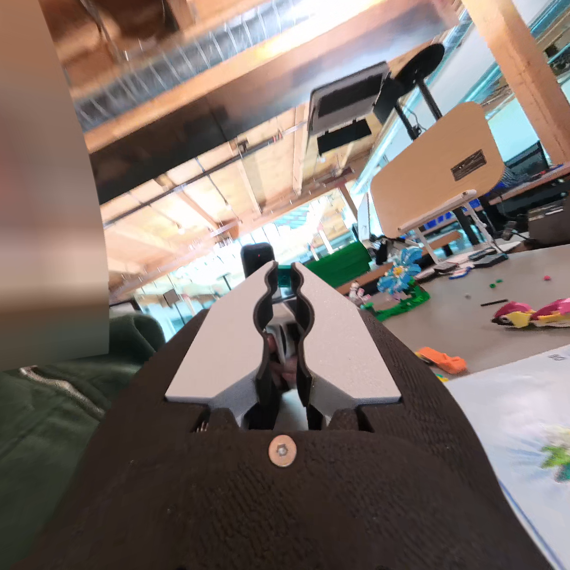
Work out how far the spot at pixel x=318, y=382 is from the camera's viewpoint. Answer in m. Roughly is fine.
0.07 metres
Work out how far the spot at pixel x=550, y=465 is from the camera's viewpoint. Answer in m. Roughly is fine.
0.12 metres
Work out how far the spot at pixel x=453, y=226 is from the camera's viewpoint. Answer in m. Roughly is fine.
2.73 metres
Work out how far the spot at pixel x=441, y=7 is from the camera's viewpoint. Answer in m. Roughly is fine.
2.31 metres
Work out how far the spot at pixel x=75, y=405 is from the camera's viewpoint. Answer in m. Roughly is fine.
0.19 metres
Work out how far the spot at pixel x=527, y=489 is from the camera's viewpoint. Answer in m. Roughly is fine.
0.12 metres
what is distance of the spot at pixel x=249, y=65 to the camera
Answer in m. Roughly is fine.
2.19 metres
In the actual world, the spot at pixel x=249, y=65 is how far from the spot at pixel x=550, y=465, in m? Roughly is fine.
2.99 metres
